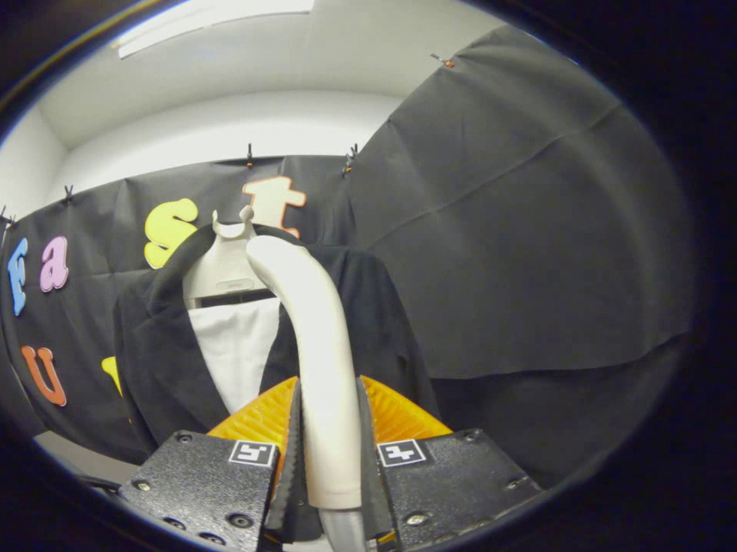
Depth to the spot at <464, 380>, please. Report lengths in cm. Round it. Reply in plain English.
The spot at <464, 380> sits 42 cm from the camera.
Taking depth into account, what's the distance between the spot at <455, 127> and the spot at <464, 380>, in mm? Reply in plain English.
The spot at <455, 127> and the spot at <464, 380> sit about 568 mm from each other.
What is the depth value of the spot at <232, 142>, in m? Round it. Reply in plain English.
The spot at <232, 142> has a depth from the camera of 0.67 m.
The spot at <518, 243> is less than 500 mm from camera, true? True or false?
True
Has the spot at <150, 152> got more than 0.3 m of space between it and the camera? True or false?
True
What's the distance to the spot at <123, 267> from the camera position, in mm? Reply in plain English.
The camera sees the spot at <123, 267> at a depth of 428 mm.
